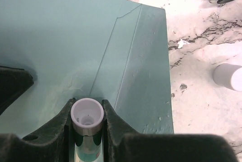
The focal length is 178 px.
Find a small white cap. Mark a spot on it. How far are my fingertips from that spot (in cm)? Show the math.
Where the fingertips would meet: at (91, 104), depth ≈ 14.9 cm
Small white cap: at (229, 76), depth ≈ 13.9 cm
Forward = object depth - fingertip depth = 13.9 - 14.9 = -1.0 cm
Right of the fingertips ≈ 10.9 cm
Down from the fingertips ≈ -2.3 cm
Distance = sqrt(forward^2 + right^2 + down^2) = sqrt((-1.0)^2 + 10.9^2 + (-2.3)^2) = 11.2 cm
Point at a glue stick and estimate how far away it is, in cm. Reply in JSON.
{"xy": [86, 117], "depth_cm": 10.8}
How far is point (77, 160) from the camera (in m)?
0.162
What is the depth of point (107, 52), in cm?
14.6
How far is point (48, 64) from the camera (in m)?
0.145
